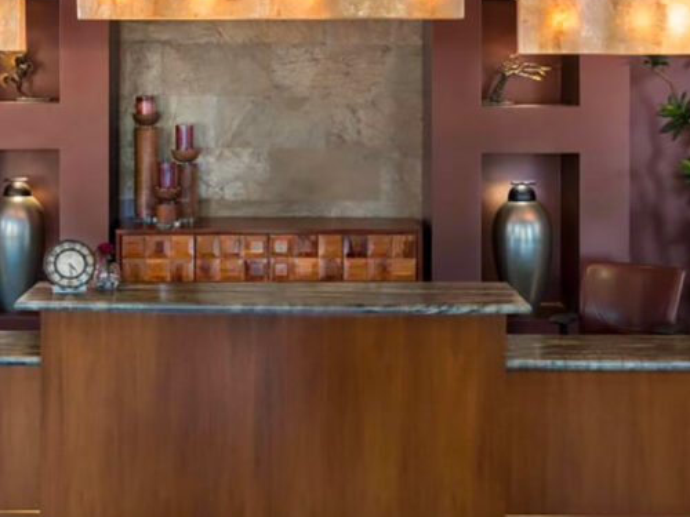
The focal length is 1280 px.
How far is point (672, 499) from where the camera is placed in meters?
4.69

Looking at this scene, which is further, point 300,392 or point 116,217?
point 116,217

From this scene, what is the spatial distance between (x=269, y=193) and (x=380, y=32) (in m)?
1.12

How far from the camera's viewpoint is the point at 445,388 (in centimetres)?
428

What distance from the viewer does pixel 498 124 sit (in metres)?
6.81

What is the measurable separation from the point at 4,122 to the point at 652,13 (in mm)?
3393

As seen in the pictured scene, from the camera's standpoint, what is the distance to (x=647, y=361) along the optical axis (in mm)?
4595

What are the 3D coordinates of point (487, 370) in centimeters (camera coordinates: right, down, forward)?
(47, 37, 427)

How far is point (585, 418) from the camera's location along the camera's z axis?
4.64 metres

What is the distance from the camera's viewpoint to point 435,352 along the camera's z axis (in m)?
4.26

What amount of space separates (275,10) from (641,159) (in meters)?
2.94

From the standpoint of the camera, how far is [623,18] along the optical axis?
514cm

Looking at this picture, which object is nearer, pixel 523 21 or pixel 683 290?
pixel 523 21

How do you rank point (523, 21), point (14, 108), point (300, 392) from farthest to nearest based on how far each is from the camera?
point (14, 108)
point (523, 21)
point (300, 392)

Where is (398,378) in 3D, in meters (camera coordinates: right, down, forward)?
(0.17, 0.40, 4.27)

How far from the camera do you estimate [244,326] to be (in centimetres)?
424

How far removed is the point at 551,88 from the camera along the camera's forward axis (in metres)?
7.27

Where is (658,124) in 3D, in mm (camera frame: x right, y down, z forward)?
(1720, -736, 7106)

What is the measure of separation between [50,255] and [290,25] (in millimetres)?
3358

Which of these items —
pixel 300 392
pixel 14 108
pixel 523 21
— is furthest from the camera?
pixel 14 108

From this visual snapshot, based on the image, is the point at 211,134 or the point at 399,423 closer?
the point at 399,423

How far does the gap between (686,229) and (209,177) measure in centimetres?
269

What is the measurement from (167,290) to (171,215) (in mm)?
2375
